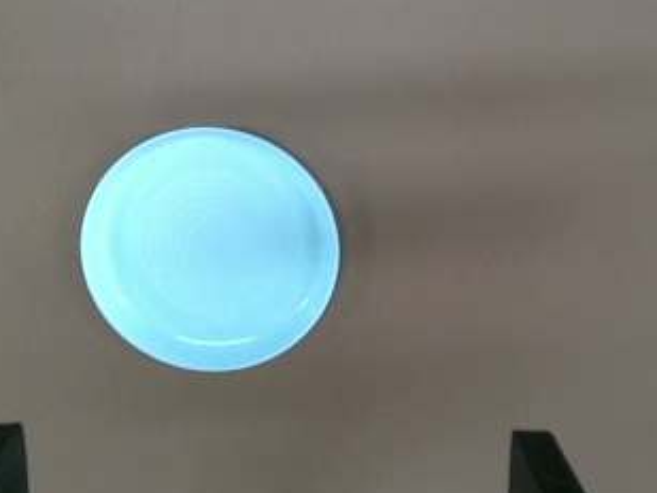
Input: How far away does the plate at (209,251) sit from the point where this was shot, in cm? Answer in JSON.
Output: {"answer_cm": 61.2}
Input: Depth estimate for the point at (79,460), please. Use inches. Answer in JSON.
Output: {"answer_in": 26.6}
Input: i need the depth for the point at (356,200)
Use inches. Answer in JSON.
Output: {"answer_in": 23.7}
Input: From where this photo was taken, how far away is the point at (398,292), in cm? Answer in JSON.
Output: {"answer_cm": 62.6}
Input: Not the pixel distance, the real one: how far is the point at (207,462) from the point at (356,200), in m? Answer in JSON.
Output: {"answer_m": 0.246}
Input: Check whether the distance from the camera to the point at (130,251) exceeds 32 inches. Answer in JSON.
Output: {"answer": false}
